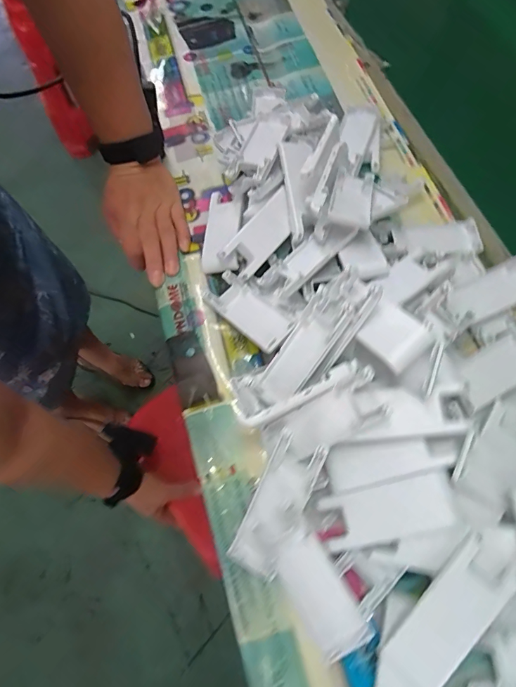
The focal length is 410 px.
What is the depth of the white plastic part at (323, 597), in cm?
29.1
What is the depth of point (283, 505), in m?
0.302
